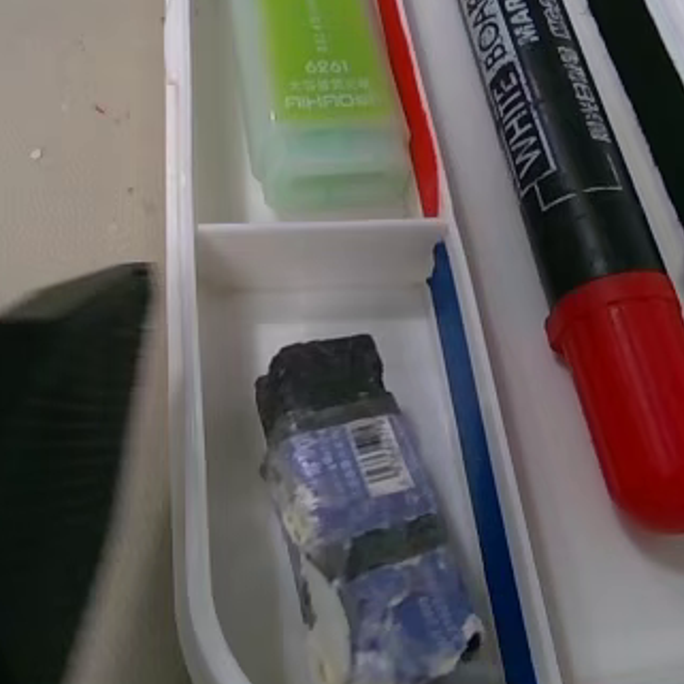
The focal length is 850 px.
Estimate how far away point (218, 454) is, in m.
0.120
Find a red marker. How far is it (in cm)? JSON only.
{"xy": [616, 327], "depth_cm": 12.1}
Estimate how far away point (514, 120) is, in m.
0.144
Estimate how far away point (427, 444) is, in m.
0.126
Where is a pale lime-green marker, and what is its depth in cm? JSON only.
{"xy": [322, 116], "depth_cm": 13.3}
